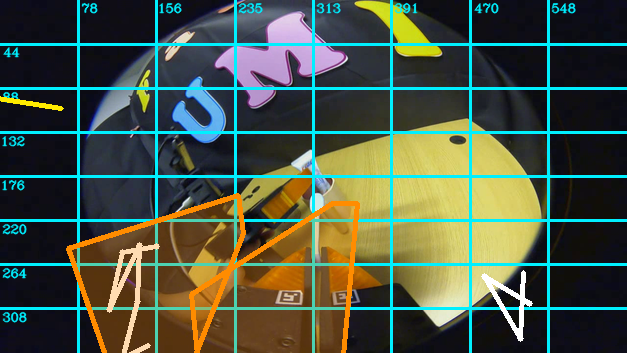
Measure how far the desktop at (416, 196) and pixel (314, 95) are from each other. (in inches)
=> 15.7 inches.
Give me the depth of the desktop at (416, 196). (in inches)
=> 10.2 inches.
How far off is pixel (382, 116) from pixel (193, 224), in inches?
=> 46.4 inches.
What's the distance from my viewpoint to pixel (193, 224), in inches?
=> 29.6 inches.
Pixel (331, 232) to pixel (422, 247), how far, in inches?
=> 7.4 inches.
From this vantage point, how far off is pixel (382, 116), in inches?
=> 16.2 inches.
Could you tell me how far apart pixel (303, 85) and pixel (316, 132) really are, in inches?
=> 7.5 inches.
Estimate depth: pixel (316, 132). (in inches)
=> 20.3 inches.
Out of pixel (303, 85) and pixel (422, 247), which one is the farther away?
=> Pixel (303, 85).
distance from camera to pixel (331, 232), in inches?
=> 12.3 inches.
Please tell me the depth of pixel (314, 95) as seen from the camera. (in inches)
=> 15.7 inches.
